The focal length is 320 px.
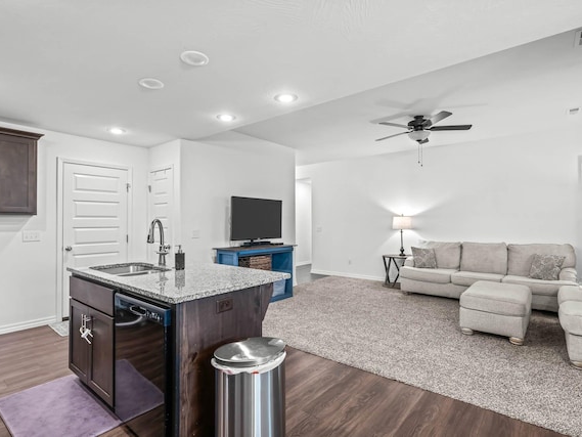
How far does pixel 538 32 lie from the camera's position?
6.29 ft

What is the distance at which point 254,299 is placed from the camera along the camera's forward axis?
199 cm

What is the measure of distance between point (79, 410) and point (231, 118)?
2937 mm

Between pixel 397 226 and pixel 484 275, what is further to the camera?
pixel 397 226

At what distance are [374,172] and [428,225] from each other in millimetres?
1573

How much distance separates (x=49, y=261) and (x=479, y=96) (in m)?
5.49

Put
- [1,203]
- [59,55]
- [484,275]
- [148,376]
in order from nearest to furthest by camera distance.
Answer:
[148,376] < [59,55] < [1,203] < [484,275]

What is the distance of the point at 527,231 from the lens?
529cm

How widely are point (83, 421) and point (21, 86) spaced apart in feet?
8.92

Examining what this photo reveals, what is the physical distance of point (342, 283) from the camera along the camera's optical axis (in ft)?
21.0

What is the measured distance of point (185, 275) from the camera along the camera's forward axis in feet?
7.04

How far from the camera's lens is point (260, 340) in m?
1.74

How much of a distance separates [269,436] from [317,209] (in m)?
6.50

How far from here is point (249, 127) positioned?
4.70m

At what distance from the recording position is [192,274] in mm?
2190

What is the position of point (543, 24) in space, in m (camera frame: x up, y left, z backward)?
(1.10, -1.43, -1.83)

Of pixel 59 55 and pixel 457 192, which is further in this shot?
pixel 457 192

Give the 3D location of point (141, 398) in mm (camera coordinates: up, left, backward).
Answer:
(-1024, 851, -1788)

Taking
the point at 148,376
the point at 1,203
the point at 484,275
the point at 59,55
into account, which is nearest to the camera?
the point at 148,376

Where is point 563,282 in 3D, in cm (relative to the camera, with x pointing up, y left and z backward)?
(-84, -354, -423)

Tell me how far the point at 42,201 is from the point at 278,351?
392 centimetres

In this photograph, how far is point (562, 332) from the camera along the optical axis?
143 inches

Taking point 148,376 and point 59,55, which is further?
point 59,55
